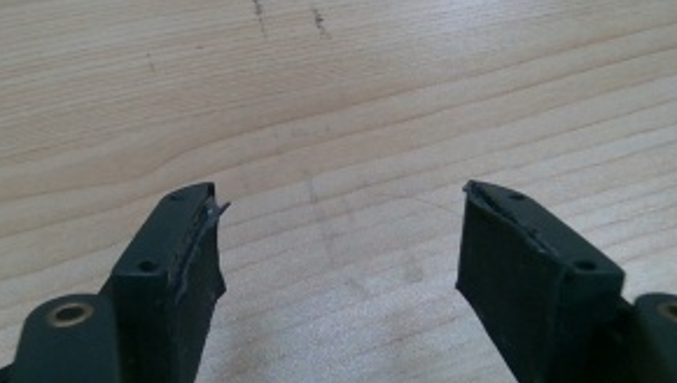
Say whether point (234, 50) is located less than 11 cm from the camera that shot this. no
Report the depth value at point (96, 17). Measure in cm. 18.8 cm
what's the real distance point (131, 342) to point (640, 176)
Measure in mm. 155 mm
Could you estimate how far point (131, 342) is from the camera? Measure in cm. 7.1 cm
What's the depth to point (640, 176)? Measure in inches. 6.4 in
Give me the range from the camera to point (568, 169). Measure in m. 0.163 m
